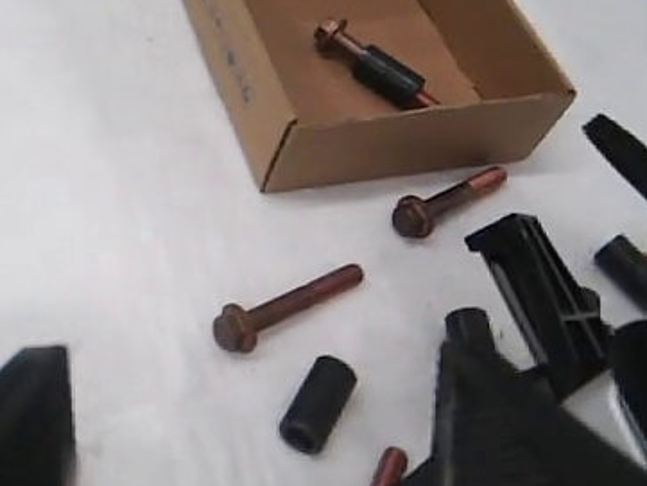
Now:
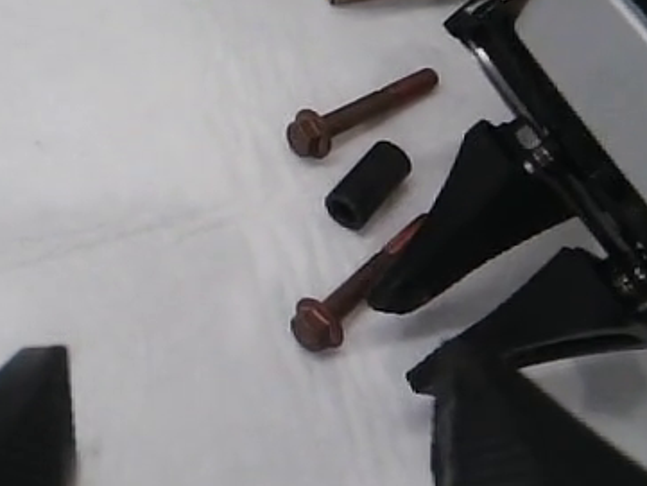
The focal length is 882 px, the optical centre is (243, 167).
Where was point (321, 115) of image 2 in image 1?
[247, 310]
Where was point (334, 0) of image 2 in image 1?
[263, 189]
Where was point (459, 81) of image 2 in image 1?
[385, 278]
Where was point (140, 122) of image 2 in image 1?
[61, 310]
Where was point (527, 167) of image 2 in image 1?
hidden
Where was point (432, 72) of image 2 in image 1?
[358, 268]
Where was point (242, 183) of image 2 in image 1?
[164, 380]
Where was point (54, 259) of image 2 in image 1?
out of view
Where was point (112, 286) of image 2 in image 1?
out of view
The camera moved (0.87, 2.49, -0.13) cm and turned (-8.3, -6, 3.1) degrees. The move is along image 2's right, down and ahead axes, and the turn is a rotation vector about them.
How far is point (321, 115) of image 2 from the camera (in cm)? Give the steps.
Match in image 1: (247, 310)
Lens distortion: small
Without the rotation = (247, 310) rotated by (8.3, 6, -3.1) degrees = (343, 179)
Parallax in y = 179 - 115 = 64 px
Pixels from centre = 179 - 167 = 12 px
Depth = (focal length · move down - pixels from centre · move ahead) / parallax = (882 · 2.49 - 12 · (-0.13)) / 64 = (2196.18 - (-1.56)) / 64 = 2197.74 / 64 = 34.3 cm
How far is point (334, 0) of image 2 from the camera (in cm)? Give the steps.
Match in image 1: (263, 189)
Lens distortion: small
Without the rotation = (263, 189) rotated by (8.3, 6, -3.1) degrees = (354, 57)
Parallax in y = 57 - 0 = 57 px
Pixels from centre = 57 - 167 = -110 px
Depth = (focal length · move down - pixels from centre · move ahead) / parallax = (882 · 2.49 - (-110) · (-0.13)) / 57 = (2196.18 - 14.3) / 57 = 2181.88 / 57 = 38.3 cm
